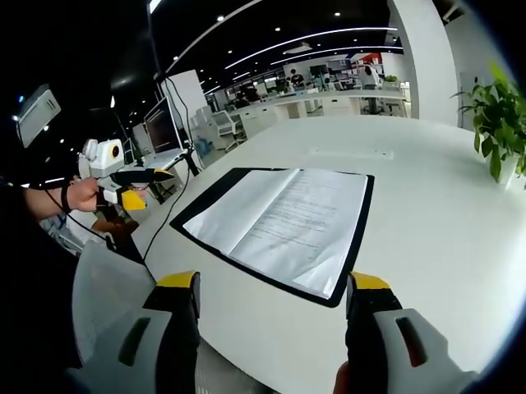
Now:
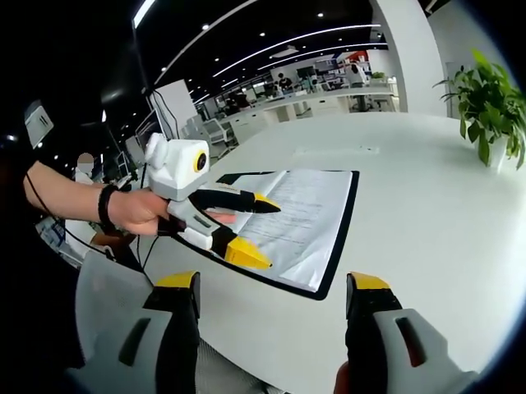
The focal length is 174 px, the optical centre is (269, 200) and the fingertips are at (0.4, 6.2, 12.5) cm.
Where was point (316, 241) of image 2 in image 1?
[331, 246]
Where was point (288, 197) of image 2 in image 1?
[301, 197]
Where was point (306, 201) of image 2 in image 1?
[321, 203]
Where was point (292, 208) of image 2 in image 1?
[306, 209]
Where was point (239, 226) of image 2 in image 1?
[249, 224]
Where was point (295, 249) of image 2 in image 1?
[309, 254]
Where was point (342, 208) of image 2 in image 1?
[357, 212]
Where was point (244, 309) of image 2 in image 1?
[247, 310]
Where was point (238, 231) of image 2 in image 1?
[248, 229]
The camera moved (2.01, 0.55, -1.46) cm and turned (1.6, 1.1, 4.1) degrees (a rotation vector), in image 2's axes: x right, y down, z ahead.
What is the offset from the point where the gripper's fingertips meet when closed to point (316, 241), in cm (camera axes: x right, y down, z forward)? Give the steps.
Match in image 1: (331, 246)
Lens distortion: too large to triangulate
Depth by eye ≈ 26.0 cm
Right of the camera ≈ 7.4 cm
Down from the camera ≈ 6.4 cm
Offset = (right, down, depth) - fingertips = (7.4, 6.4, 26.0) - (0.4, 6.2, 12.5) = (7.0, 0.2, 13.5) cm
Between the fingers? no
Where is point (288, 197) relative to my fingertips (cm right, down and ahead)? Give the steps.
Match in image 1: (301, 197)
Lens distortion: small
With the camera's turn undone = (301, 197) rotated by (-1.6, -1.1, -4.1) degrees = (297, 200)
Parallax in x = 297 - 288 = 9 px, too small to triangulate
Depth by eye ≈ 38.0 cm
Right of the camera ≈ 4.0 cm
Down from the camera ≈ -0.7 cm
Offset = (right, down, depth) - fingertips = (4.0, -0.7, 38.0) - (0.4, 6.2, 12.5) = (3.6, -6.9, 25.5) cm
Between the fingers? no
